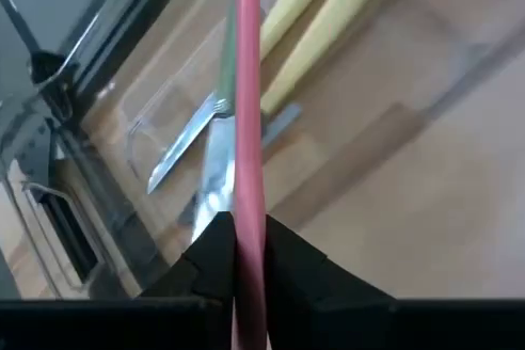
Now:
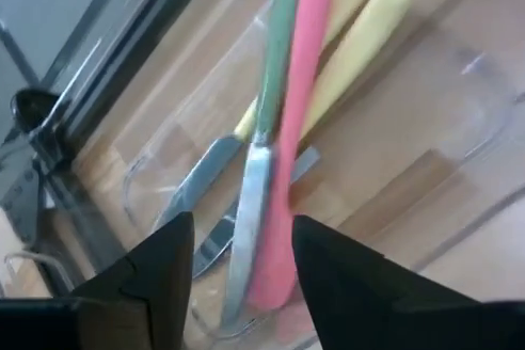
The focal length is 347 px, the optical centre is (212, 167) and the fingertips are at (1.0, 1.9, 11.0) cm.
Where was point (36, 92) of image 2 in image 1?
[49, 55]
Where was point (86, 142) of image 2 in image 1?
[95, 101]
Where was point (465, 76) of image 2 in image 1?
[436, 37]
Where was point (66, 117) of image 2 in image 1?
[75, 80]
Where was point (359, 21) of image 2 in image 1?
out of view
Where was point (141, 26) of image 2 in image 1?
[142, 0]
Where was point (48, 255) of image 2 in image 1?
[60, 192]
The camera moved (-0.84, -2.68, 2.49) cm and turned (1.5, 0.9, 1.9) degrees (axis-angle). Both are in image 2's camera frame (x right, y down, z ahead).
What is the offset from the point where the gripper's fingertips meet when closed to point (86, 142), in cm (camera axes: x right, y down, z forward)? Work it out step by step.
Same point in image 1: (95, 101)
Lens distortion: small
With the camera's turn undone = (95, 101) rotated by (-1.5, -0.9, -1.9) degrees = (87, 114)
Shift in y = 114 − 142 = -28 px
Pixels from centre = 114 − 167 = -53 px
Depth = (focal length × move down − pixels from centre × move ahead) ÷ shift = (347 × (-2.68) − (-53) × 2.49) ÷ (-28) = (-929.96 − (-131.97)) ÷ (-28) = -797.99 ÷ (-28) = 28.5 cm
Right of the camera = (x − centre x) × depth ÷ focal length = (86 − 212) × 28.5 ÷ 347 = -10.3 cm
Down from the camera = (y − centre y) × depth ÷ focal length = (142 − 167) × 28.5 ÷ 347 = -2.1 cm
From the fingertips = (right, down, depth) − fingertips = (-10.3, -2.1, 28.5) − (1.0, 1.9, 11.0) = (-11.3, -4.0, 17.5) cm
If I closed now, would that point be between the fingertips? no
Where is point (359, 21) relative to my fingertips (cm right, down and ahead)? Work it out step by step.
Same point in image 1: out of view, so can't triangulate
Depth ≈ 18.4 cm
Right of the camera = (x − centre x) × depth ÷ focal length = (359 − 212) × 18.4 ÷ 347 = 7.8 cm
Down from the camera = (y − centre y) × depth ÷ focal length = (21 − 167) × 18.4 ÷ 347 = -7.7 cm
From the fingertips = (right, down, depth) − fingertips = (7.8, -7.7, 18.4) − (1.0, 1.9, 11.0) = (6.8, -9.6, 7.4) cm
If I closed now, would that point be between the fingertips? no
